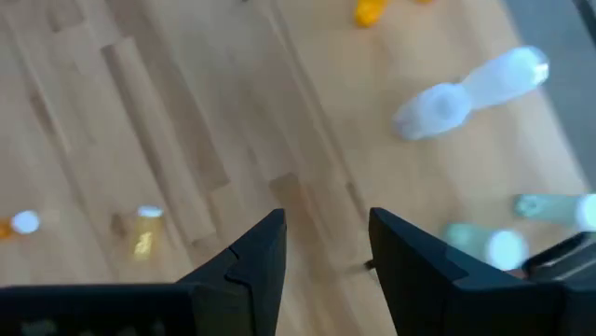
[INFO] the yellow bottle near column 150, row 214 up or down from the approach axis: down
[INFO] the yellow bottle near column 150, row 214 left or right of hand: left
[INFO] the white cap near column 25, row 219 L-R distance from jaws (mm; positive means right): -345
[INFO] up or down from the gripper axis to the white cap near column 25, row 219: down
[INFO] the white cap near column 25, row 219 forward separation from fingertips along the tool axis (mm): 215
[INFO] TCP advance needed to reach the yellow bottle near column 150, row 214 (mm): 227
